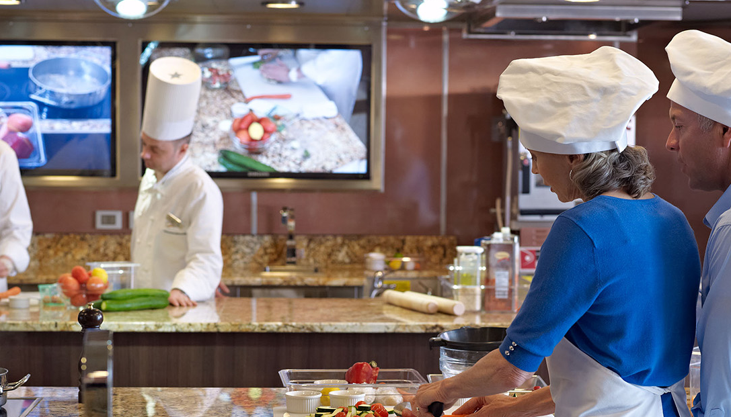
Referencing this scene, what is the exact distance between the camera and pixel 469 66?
18.7ft

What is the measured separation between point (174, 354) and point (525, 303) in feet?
6.44

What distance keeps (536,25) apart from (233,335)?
2.66 metres

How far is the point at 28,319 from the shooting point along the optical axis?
319 centimetres

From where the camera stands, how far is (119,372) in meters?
3.25

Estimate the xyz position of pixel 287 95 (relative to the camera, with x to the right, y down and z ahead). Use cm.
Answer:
(-50, -73, 555)

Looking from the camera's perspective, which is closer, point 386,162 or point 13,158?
point 13,158

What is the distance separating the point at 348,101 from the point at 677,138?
12.9 ft

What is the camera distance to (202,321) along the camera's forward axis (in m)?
3.20

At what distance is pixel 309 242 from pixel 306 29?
4.52 feet

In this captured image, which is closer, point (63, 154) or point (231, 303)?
point (231, 303)

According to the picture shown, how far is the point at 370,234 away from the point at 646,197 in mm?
4097

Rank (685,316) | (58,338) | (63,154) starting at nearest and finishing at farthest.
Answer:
1. (685,316)
2. (58,338)
3. (63,154)

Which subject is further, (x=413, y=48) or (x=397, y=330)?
(x=413, y=48)

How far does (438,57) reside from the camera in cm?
570

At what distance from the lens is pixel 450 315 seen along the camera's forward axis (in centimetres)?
339

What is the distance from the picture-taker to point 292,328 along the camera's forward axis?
3.21 m

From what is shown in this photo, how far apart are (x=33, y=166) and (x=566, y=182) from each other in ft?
14.9

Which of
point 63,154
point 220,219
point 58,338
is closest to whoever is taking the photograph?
point 58,338

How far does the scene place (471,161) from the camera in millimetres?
5739

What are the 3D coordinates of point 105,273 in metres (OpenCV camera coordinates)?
(-1.03, 0.26, 3.42)

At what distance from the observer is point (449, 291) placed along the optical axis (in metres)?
4.08

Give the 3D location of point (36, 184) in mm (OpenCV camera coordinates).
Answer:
(-2077, -152, 5474)
